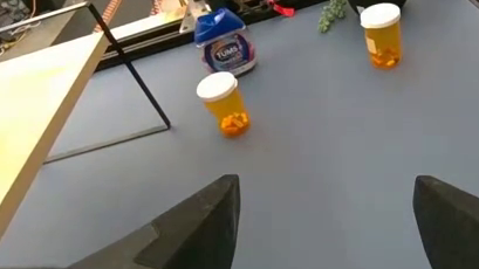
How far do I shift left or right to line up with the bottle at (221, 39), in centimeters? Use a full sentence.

The off-center distance of the bottle at (221, 39) from the gripper centerline is 10.7 centimeters to the left.

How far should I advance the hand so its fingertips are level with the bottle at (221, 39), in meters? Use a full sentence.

Looking down the gripper's axis, the fingertips are behind the bottle at (221, 39) by 0.417 meters.

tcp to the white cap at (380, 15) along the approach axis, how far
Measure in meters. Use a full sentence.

Looking down the gripper's axis, the fingertips are behind the white cap at (380, 15) by 0.359 meters.

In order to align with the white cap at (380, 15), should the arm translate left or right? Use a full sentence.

Aligning the TCP with the white cap at (380, 15) requires a shift to the right.

